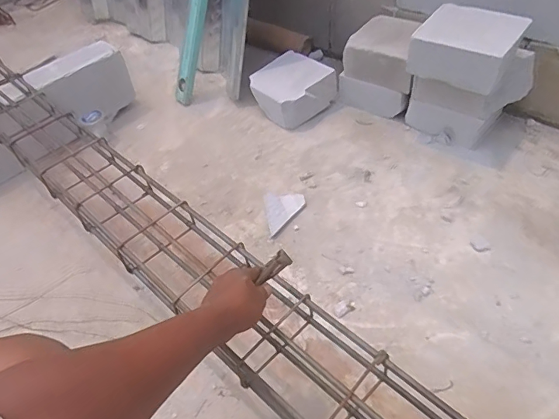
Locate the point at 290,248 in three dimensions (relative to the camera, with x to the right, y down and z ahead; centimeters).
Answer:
(2.6, 9.4, 110.4)

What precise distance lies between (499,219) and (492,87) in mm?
357

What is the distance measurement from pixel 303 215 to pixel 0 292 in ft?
2.472

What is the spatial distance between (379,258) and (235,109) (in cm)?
76.7

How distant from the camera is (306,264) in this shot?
1.066m

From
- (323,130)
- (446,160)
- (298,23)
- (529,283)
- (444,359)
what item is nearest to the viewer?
(444,359)

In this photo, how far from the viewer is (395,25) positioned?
1464 mm

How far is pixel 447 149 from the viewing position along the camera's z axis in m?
1.325

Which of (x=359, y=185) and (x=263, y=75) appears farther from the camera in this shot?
(x=263, y=75)

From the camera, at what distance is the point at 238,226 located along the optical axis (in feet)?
3.840

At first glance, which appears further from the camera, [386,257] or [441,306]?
[386,257]

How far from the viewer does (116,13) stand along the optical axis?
2.284m

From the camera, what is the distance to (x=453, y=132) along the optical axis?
4.364ft

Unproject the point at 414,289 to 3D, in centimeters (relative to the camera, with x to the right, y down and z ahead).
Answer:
(29.6, 17.5, 99.9)

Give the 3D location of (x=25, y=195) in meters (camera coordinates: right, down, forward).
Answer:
(-0.748, -0.042, 1.352)

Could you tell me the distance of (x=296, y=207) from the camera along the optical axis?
119.4 centimetres

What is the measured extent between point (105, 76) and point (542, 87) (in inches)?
51.17

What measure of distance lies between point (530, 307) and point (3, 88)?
143.8 centimetres

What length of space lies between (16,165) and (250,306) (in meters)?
1.138

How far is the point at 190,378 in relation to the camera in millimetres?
880

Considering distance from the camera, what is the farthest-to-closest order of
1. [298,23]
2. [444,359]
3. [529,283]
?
[298,23] → [529,283] → [444,359]

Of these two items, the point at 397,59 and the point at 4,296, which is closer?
the point at 4,296

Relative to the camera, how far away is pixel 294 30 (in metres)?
1.697
